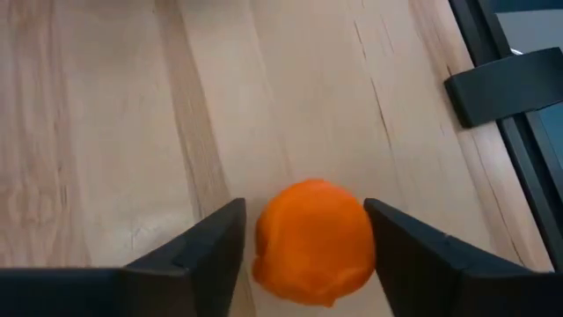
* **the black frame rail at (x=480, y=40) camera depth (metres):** 0.14
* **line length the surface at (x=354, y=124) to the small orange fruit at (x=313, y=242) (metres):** 0.06
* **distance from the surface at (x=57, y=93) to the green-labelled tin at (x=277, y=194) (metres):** Not visible
